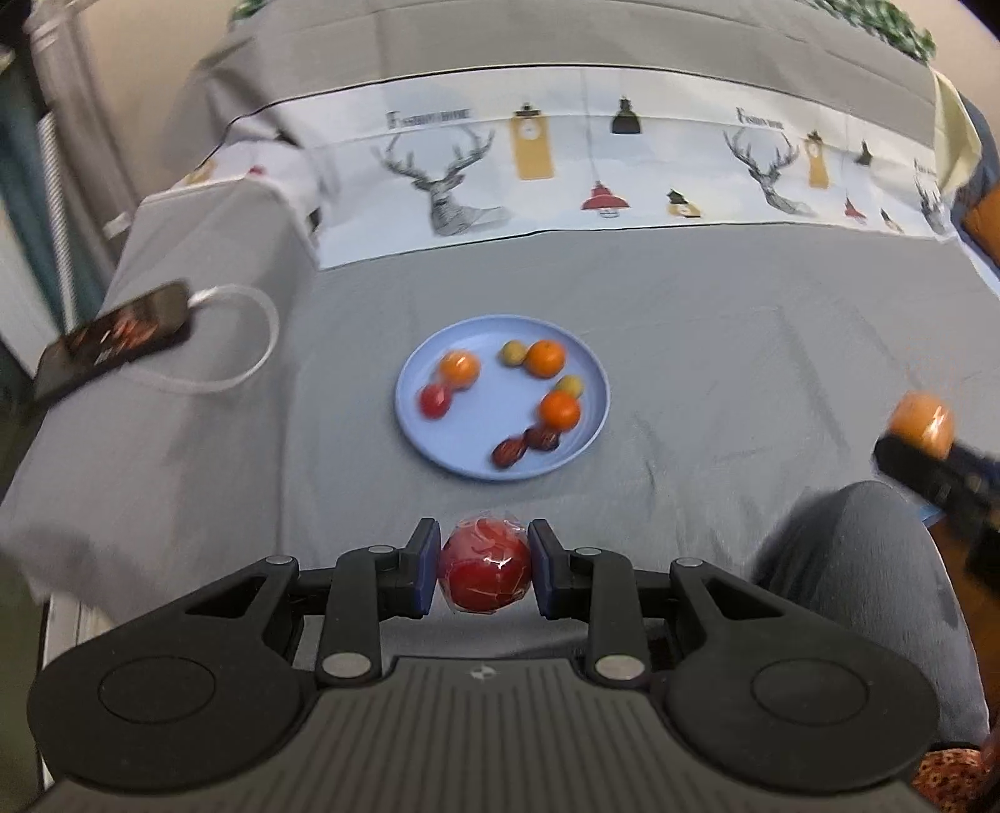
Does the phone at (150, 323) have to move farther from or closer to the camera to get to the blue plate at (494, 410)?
farther
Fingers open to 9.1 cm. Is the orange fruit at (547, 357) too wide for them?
nope
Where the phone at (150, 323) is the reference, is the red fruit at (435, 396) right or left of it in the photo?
right
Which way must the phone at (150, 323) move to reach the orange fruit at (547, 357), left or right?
right
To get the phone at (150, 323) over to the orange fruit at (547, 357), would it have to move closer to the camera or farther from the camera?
farther
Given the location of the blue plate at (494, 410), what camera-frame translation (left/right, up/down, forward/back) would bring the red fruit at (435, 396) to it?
right by 5.5 cm, down by 1.3 cm and forward by 1.5 cm
